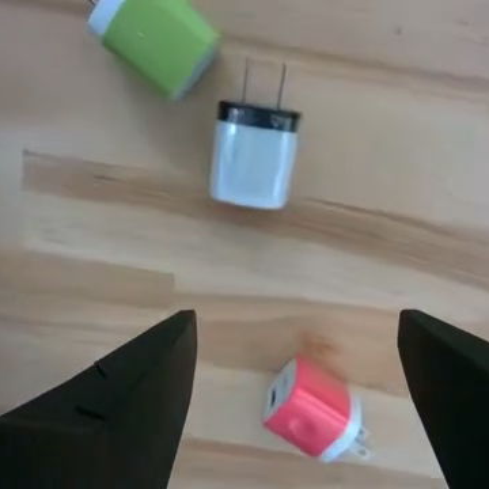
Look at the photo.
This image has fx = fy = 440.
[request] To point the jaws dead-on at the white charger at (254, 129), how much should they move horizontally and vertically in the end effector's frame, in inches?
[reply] Left by 0.5 in, up by 1.7 in.
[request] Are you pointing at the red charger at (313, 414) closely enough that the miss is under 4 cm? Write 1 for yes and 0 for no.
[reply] 0
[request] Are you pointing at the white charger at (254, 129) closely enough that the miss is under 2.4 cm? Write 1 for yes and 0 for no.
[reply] 0
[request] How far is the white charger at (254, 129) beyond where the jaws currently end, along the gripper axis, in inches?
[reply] 2.1 in.
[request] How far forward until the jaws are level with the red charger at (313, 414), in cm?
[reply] 4.9 cm.
